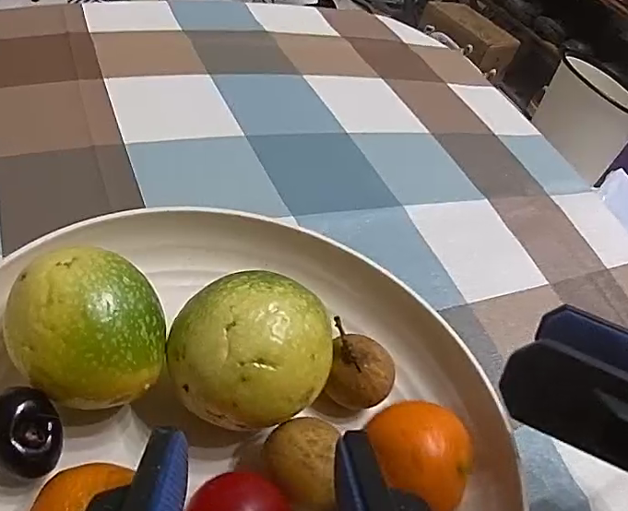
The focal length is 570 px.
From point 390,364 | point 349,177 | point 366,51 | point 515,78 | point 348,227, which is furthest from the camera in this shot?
point 515,78

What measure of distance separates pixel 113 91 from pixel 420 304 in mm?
214

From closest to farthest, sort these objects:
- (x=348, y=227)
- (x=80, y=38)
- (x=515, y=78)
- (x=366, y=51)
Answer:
(x=348, y=227) < (x=80, y=38) < (x=366, y=51) < (x=515, y=78)

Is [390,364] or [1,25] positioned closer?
[390,364]

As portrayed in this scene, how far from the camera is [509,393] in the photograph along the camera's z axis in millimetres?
120

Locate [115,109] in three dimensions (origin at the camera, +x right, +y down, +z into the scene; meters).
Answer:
(-0.108, -0.082, 0.294)

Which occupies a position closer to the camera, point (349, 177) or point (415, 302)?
point (415, 302)

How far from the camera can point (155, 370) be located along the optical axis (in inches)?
6.25

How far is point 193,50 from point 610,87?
1.219 m

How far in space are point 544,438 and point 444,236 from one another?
11.9 cm

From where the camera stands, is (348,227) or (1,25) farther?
(1,25)

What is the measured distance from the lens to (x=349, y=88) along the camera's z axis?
15.02 inches

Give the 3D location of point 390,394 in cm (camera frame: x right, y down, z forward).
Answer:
(2.9, 5.2, 20.8)

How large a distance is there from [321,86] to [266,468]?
27.5 centimetres

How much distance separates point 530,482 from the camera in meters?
0.207

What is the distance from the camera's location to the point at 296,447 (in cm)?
15.9

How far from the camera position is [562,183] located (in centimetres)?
38.9

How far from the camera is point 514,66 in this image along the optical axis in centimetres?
156.6

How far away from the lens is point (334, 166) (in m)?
0.311

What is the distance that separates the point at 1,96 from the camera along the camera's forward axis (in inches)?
10.94

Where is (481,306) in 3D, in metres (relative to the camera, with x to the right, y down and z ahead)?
(0.082, 0.024, 0.268)

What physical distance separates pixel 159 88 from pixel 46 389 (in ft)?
0.724

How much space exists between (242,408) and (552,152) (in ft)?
1.180
